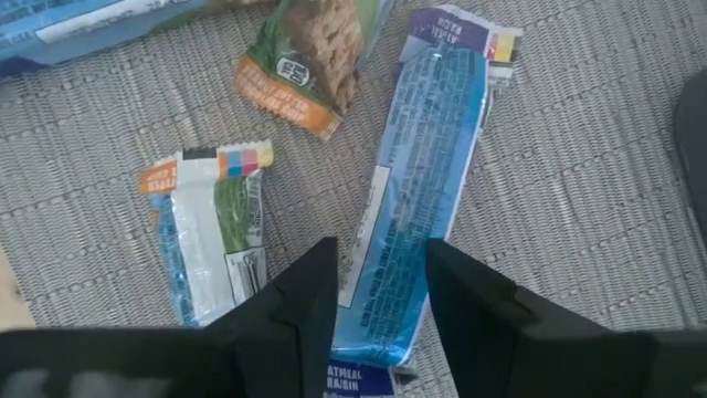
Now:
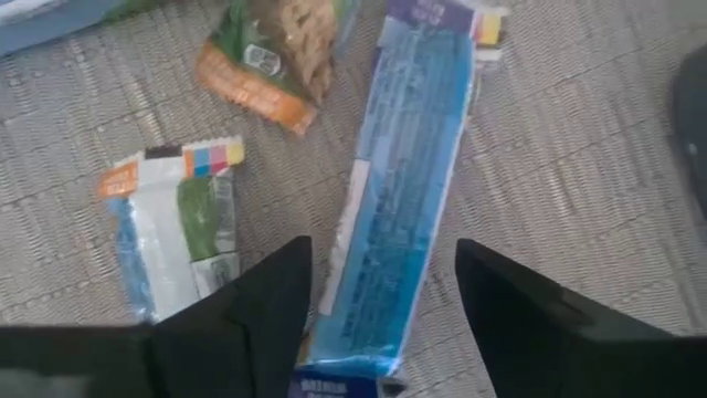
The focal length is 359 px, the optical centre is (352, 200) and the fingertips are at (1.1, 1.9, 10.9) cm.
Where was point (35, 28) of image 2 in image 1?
[90, 39]
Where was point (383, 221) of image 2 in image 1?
[400, 223]
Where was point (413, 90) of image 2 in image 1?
[431, 103]
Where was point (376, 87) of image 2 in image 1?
[397, 99]
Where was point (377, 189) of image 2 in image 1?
[395, 193]
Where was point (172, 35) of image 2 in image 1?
[210, 46]
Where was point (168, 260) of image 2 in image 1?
[204, 252]
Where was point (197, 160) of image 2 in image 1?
[230, 162]
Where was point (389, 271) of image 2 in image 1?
[404, 268]
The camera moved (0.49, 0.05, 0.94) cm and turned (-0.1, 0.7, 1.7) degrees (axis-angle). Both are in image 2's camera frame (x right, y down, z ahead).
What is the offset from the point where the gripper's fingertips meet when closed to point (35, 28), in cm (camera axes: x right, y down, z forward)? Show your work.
Same point in image 1: (90, 39)
Lens distortion: small
Corrected for the turn = (90, 39) rotated by (0.1, -0.7, -1.7) degrees = (78, 45)
Shift in x = 78 - 35 = 43 px
Pixels from centre = 78 - 352 = -274 px
Depth = (focal length * move right - pixels from centre * move ahead) / shift = (359 * 0.49 - (-274) * 0.94) / 43 = (175.91 - (-257.56)) / 43 = 433.47 / 43 = 10.1 cm
Right of the camera = (x - centre x) * depth / focal length = (35 - 352) * 10.1 / 359 = -8.9 cm
Down from the camera = (y - centre y) * depth / focal length = (28 - 200) * 10.1 / 359 = -4.8 cm
From the fingertips = (right, down, depth) - fingertips = (-8.9, -4.8, 10.1) - (1.1, 1.9, 10.9) = (-10.0, -6.7, -0.8) cm
Between the fingers? no
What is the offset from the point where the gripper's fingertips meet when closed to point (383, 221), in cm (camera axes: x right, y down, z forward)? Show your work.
Same point in image 1: (400, 223)
Lens distortion: small
Corrected for the turn = (400, 223) rotated by (0.1, -0.7, -1.7) degrees = (396, 221)
Shift in x = 396 - 383 = 13 px
Pixels from centre = 396 - 352 = 44 px
Depth = (focal length * move right - pixels from centre * move ahead) / shift = (359 * 0.49 - 44 * 0.94) / 13 = (175.91 - 41.36) / 13 = 134.55 / 13 = 10.4 cm
Right of the camera = (x - centre x) * depth / focal length = (383 - 352) * 10.4 / 359 = 0.9 cm
Down from the camera = (y - centre y) * depth / focal length = (221 - 200) * 10.4 / 359 = 0.6 cm
From the fingertips = (right, down, depth) - fingertips = (0.9, 0.6, 10.4) - (1.1, 1.9, 10.9) = (-0.2, -1.3, -0.5) cm
Between the fingers? maybe
